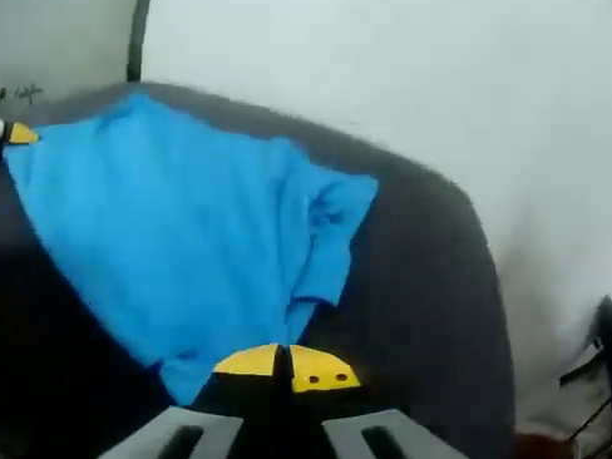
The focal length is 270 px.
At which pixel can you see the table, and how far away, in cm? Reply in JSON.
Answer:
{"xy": [428, 287], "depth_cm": 21.1}

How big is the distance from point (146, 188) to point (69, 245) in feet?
0.300

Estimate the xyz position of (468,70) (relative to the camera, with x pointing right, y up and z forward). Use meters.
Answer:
(0.368, 0.344, 0.429)

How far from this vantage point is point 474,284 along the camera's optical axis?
0.779 feet

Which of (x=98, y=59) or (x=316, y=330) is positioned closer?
(x=316, y=330)

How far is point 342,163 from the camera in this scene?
41.5 centimetres

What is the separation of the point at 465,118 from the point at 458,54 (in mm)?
150

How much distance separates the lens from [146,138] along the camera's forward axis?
10.95 inches

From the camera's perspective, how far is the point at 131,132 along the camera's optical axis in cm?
28.2

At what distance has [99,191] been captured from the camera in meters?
0.187

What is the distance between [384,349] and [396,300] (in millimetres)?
50

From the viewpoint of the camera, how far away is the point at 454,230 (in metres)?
0.331

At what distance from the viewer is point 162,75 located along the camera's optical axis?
0.802m

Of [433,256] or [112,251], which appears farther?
[433,256]

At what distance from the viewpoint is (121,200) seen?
0.613ft

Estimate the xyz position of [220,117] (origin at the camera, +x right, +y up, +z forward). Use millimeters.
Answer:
(-172, 228, 485)

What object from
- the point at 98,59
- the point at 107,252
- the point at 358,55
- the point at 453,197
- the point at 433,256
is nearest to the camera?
the point at 107,252

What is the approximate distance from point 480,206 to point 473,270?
395 millimetres

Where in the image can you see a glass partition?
(39, 11)
